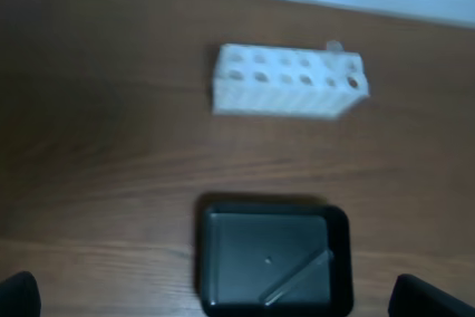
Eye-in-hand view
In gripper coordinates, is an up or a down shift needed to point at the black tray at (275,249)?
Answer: To aim directly at the black tray at (275,249), the end effector must shift, in its own frame, down.
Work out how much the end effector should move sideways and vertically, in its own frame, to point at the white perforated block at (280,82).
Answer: Move the gripper 2.3 inches right and 1.4 inches down.
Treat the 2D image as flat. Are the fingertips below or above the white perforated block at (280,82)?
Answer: The fingertips appear below the white perforated block at (280,82) in the 2D image.
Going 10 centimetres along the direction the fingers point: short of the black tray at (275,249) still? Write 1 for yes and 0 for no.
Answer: 1
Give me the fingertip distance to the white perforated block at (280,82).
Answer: It measures 14.8 inches.
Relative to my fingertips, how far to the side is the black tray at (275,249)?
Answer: 2.5 inches right or so.
